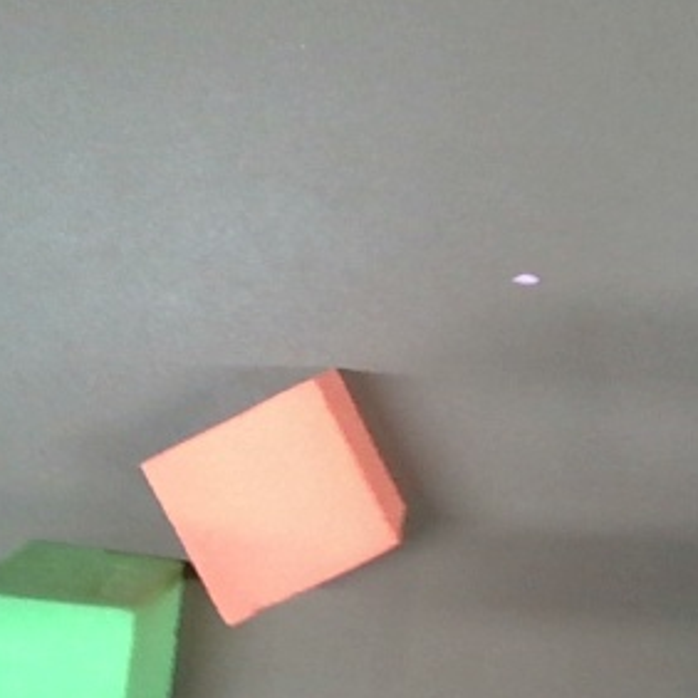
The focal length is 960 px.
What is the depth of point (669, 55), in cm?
34.2
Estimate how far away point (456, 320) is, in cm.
35.5
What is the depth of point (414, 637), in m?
0.372
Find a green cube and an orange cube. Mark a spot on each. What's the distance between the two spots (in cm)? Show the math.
Green cube: at (63, 659), depth ≈ 31.0 cm
Orange cube: at (273, 496), depth ≈ 30.5 cm
Difference across the image ≈ 8.8 cm
Depth difference = 31.0 - 30.5 = 0.5 cm
Straight-line distance = sqrt(difference across the image^2 + depth difference^2) = sqrt(8.8^2 + 0.5^2) = 8.8 cm
